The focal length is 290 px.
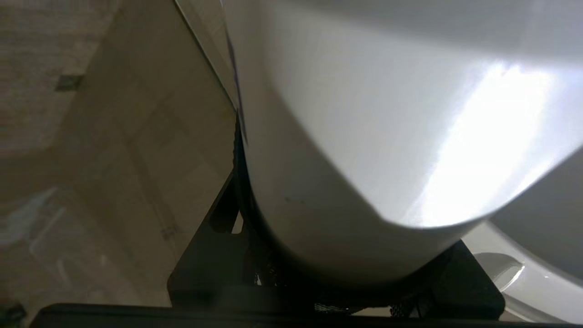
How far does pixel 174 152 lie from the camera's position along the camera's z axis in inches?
34.35

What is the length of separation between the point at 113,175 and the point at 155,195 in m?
0.23

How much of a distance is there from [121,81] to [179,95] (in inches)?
10.92

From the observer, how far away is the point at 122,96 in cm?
93.3

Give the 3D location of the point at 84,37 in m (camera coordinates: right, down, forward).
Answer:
(-0.592, -0.356, 0.824)

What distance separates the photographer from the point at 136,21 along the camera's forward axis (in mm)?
751

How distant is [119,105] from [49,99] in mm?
318

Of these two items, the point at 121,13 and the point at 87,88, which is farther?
the point at 87,88

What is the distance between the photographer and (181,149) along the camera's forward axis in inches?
33.44

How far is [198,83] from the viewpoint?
2.367ft

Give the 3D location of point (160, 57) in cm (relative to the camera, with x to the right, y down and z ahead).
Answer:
(-34.5, -27.4, 76.1)

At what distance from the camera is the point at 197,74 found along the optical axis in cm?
71.1

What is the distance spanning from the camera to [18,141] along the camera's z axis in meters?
1.18

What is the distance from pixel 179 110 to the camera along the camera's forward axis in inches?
31.42

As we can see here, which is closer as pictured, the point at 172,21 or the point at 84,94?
the point at 172,21

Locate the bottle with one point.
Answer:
(364, 137)

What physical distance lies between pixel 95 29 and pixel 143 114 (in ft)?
0.85

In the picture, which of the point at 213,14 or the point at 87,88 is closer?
the point at 213,14
